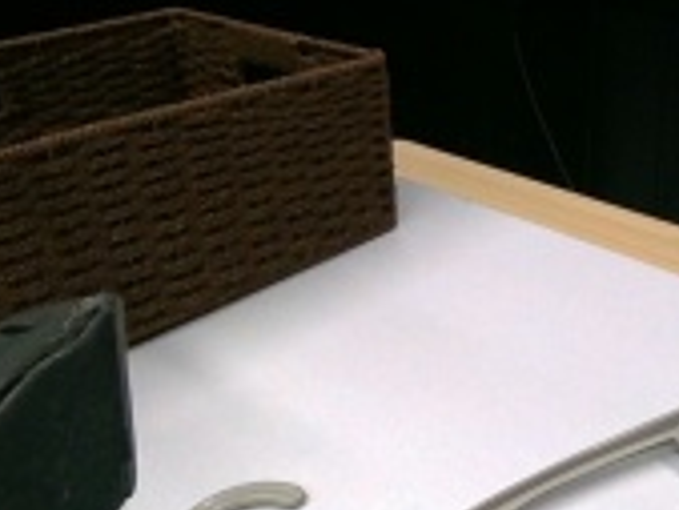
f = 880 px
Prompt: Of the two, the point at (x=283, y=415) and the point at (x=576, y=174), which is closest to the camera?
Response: The point at (x=283, y=415)

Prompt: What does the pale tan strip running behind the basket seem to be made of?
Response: Wood

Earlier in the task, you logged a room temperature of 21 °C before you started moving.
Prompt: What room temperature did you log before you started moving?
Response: 21 °C

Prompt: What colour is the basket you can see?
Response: Dark brown

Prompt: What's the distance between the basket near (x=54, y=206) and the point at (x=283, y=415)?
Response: ~15.0 centimetres

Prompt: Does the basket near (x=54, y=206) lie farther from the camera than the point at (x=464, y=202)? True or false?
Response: False

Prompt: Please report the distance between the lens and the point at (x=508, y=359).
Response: ~44.1 centimetres

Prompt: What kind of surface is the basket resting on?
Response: A flat white surface

